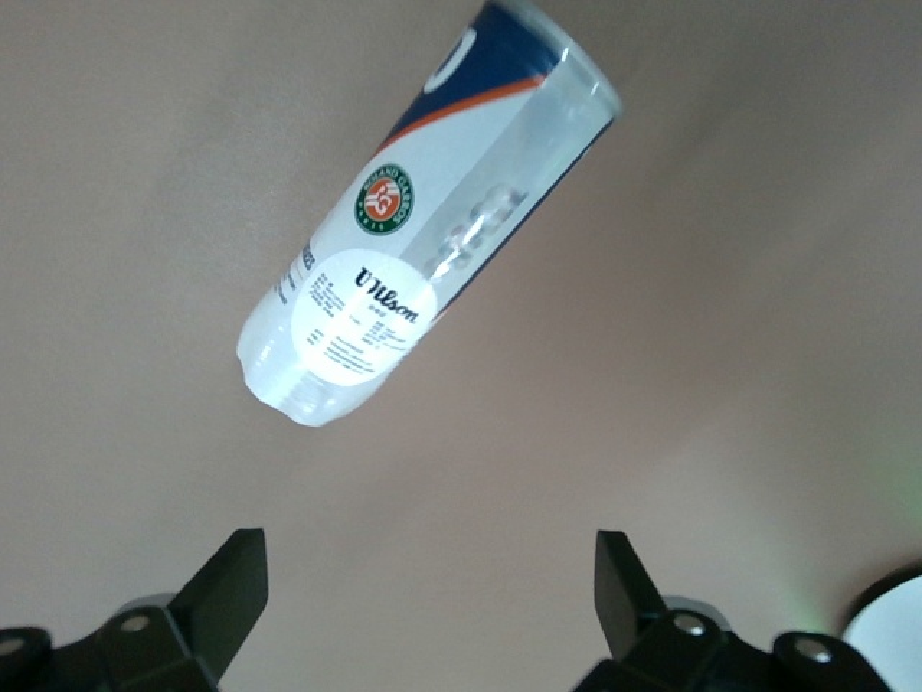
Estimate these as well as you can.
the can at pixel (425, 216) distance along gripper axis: 3.1 inches
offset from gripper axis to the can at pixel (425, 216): left: 0.3 inches, then up: 4.4 inches
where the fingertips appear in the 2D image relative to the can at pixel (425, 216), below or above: below
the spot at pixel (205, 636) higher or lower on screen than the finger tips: lower
